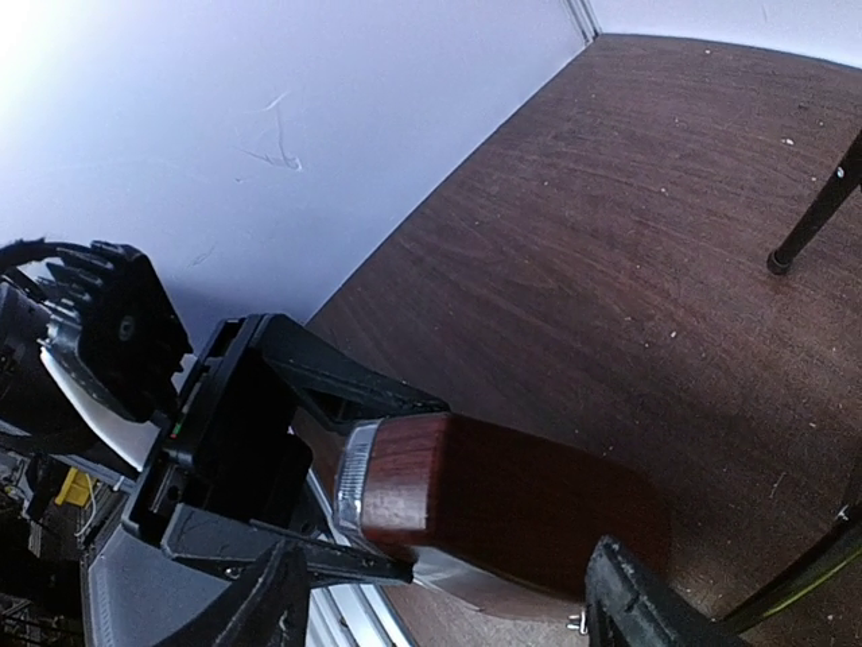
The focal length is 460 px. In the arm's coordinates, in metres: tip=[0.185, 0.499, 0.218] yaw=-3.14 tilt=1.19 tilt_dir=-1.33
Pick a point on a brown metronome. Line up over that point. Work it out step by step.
Brown metronome: at (499, 511)
Going straight down, the gripper lands at: (507, 580)
Offset right in the picture ≈ 0.002 m
Offset up in the picture ≈ 0.019 m
Picture right, in the arm's axes = (cos(yaw), sin(yaw)) = (cos(-3.14), sin(-3.14)) = (-1.000, -0.002)
Picture up, in the arm's axes = (-sin(yaw), cos(yaw)) = (0.002, -1.000)
Move = offset right * picture right + offset up * picture up = 0.002 * (-1.000, -0.002) + 0.019 * (0.002, -1.000) = (-0.002, -0.019) m
Target = tip + move = (0.185, 0.499) + (-0.002, -0.019) = (0.183, 0.480) m
Distance to move = sqrt((-0.002)^2 + (-0.019)^2) = 0.019 m
Already lined up (within 0.02 m)? 0.019 < 0.02, so yes
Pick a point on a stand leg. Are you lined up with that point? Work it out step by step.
Stand leg: at (783, 262)
Going straight down, the gripper lands at: (507, 580)
Offset right in the picture ≈ 0.169 m
Offset up in the picture ≈ 0.174 m
Picture right, in the arm's axes = (cos(yaw), sin(yaw)) = (cos(-3.14), sin(-3.14)) = (-1.000, -0.002)
Picture up, in the arm's axes = (-sin(yaw), cos(yaw)) = (0.002, -1.000)
Move = offset right * picture right + offset up * picture up = 0.169 * (-1.000, -0.002) + 0.174 * (0.002, -1.000) = (-0.169, -0.174) m
Target = tip + move = (0.185, 0.499) + (-0.169, -0.174) = (0.016, 0.325) m
Distance to move = sqrt((-0.169)^2 + (-0.174)^2) = 0.243 m
Lined up (within 0.02 m)? 0.243 >= 0.02, so no
